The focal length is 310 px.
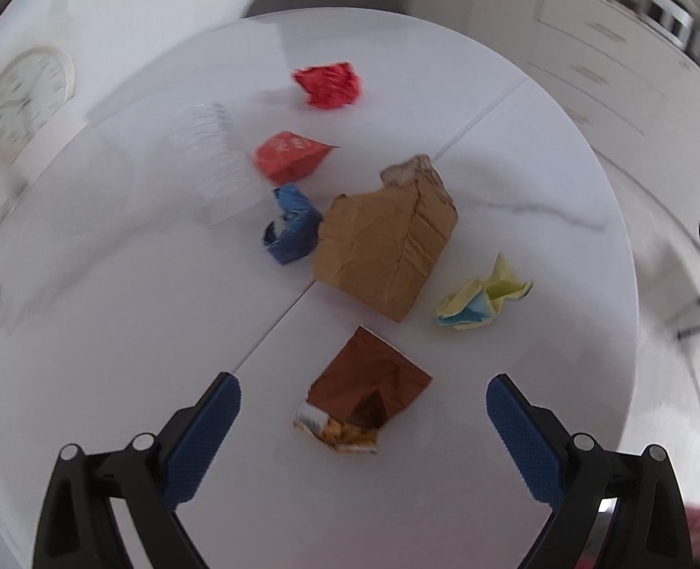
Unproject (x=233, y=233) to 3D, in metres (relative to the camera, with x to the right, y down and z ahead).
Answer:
(-0.087, -0.038, 0.213)

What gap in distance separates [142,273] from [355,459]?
0.211 metres

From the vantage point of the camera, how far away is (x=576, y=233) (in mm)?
192

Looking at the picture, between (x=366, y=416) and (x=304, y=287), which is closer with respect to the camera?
(x=366, y=416)

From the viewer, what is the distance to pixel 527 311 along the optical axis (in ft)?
0.557

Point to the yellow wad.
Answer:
[482,296]

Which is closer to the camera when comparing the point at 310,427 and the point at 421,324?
the point at 310,427

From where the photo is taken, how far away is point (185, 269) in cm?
20.4

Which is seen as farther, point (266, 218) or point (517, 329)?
point (266, 218)

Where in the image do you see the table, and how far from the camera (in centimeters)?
(541, 182), 21.6 centimeters

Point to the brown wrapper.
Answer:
[368, 385]

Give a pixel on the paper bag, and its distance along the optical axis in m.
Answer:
(388, 246), 0.147 m

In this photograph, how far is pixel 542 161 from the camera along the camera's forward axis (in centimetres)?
22.8

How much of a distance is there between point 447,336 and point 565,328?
8.5 centimetres

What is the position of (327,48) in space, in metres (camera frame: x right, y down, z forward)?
(-0.037, -0.358, 0.361)

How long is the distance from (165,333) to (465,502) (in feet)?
0.711

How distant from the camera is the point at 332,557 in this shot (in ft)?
0.386

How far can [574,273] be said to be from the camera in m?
0.178

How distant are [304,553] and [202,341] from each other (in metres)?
0.144

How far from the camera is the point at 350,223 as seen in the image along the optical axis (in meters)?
0.157

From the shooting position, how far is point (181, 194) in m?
0.241
